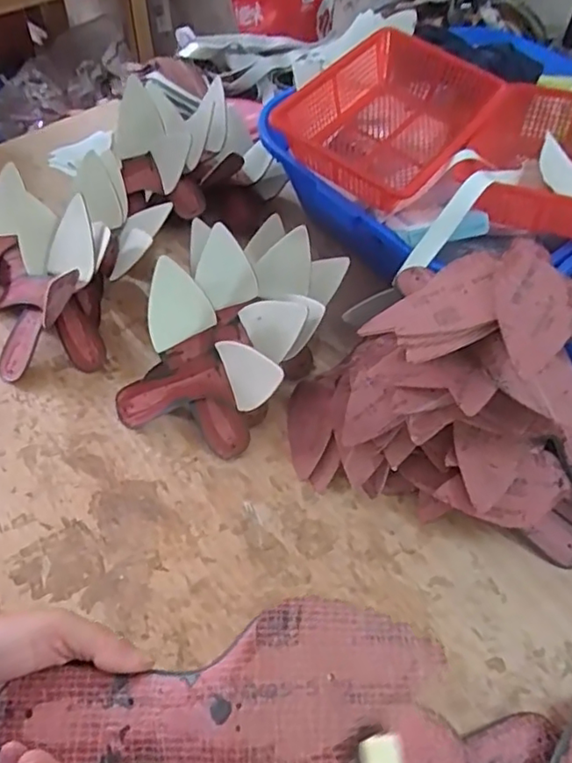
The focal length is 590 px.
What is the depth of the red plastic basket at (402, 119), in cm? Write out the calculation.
Endpoints: (447, 52), (327, 182)
Actual size ~ 26.2 cm
Size in the image = sqrt((447 - 327)**2 + (182 - 52)**2) = 177 px
Distance = focal length * actual size / size in the image = 590 * 26.2 / 177 = 87.3 cm
